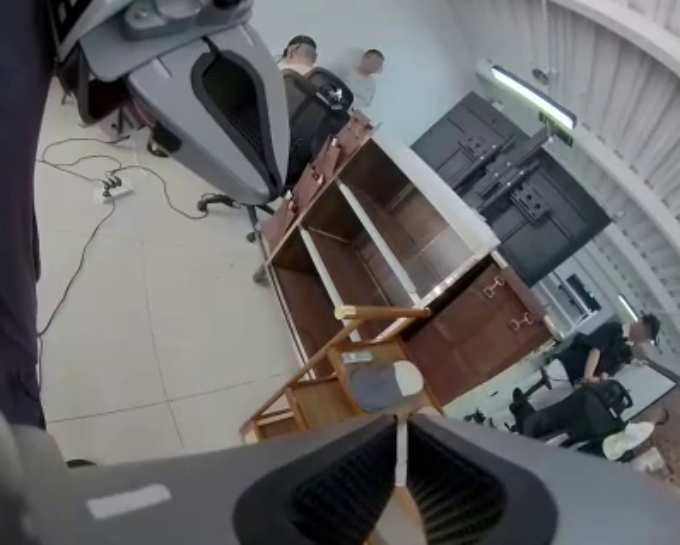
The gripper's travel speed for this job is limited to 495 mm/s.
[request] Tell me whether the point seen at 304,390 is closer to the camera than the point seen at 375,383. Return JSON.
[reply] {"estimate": false}
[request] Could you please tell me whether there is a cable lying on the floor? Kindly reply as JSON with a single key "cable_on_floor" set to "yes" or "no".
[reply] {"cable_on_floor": "yes"}
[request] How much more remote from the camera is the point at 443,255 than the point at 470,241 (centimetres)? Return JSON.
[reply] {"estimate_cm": 48.6}
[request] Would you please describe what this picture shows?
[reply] A tilted view of a bright indoor workspace shows grey gripper parts in the foreground, an open wooden cabinet, a large dark panel on a mount, office chairs and several people in the background.
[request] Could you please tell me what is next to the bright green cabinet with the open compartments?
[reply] The cabinet is reddish-brown, not green.
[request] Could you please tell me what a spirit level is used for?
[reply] A spirit level is used to check whether a surface is perfectly horizontal or vertical.
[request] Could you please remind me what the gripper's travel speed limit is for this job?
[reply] The gripper's travel speed is limited to 495 mm/s.
